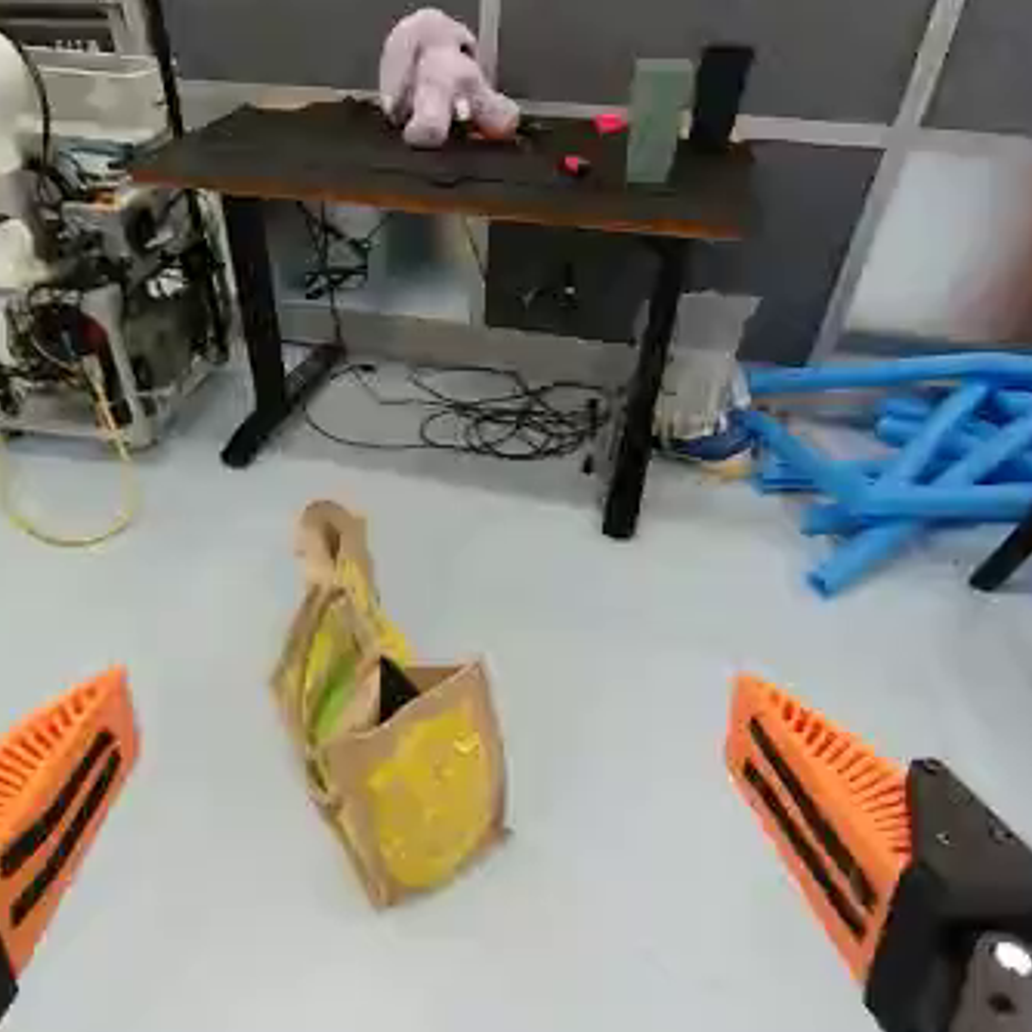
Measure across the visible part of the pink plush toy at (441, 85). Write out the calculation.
Actual size ≈ 21.6 cm
Edge pixels: (386, 120), (481, 62)
Size in pixels = sqrt((481 - 386)^2 + (120 - 62)^2) = 111 px
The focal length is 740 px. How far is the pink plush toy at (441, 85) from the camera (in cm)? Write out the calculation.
Depth = focal length * actual size / size in pixels = 740 * 21.6 / 111 = 144.0 cm
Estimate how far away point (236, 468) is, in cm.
172.2
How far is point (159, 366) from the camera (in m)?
1.73
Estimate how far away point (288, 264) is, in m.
1.93
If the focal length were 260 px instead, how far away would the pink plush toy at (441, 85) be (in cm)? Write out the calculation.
Depth = focal length * actual size / size in pixels = 260 * 21.6 / 111 = 50.6 cm
